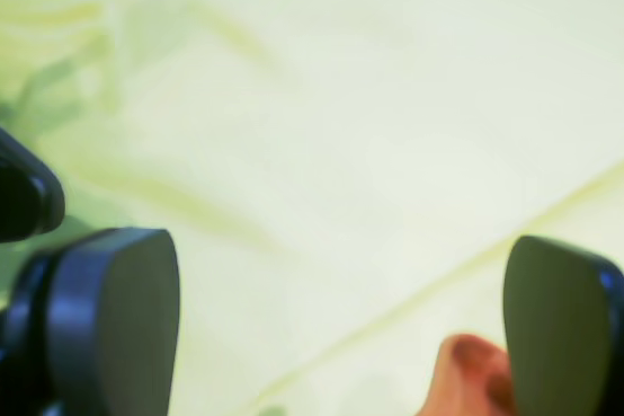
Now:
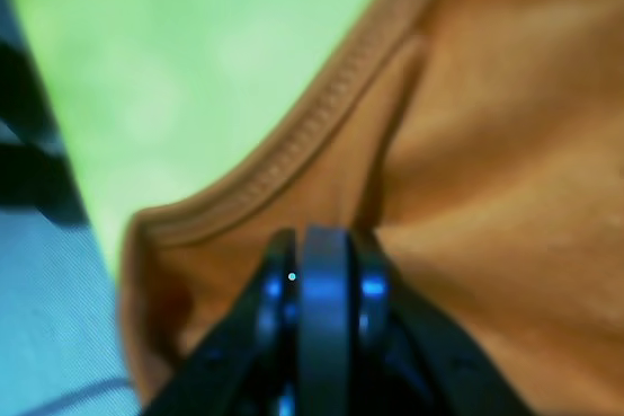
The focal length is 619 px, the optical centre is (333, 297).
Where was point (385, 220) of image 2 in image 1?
out of view
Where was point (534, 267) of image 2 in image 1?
out of view
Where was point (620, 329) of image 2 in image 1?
out of view
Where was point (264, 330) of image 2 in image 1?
on the gripper
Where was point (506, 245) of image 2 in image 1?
out of view
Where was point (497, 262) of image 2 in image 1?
out of view
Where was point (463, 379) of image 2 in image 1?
on the gripper
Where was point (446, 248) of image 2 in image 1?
out of view
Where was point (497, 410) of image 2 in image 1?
on the gripper
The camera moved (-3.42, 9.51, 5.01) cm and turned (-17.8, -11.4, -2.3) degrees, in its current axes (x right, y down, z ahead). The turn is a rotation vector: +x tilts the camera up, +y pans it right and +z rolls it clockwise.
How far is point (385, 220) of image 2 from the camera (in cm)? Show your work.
Same point in image 1: out of view, so can't triangulate
Depth by eye ~ 14.5 cm
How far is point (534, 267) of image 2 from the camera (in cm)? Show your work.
Same point in image 1: out of view, so can't triangulate
Depth by eye ~ 12.7 cm
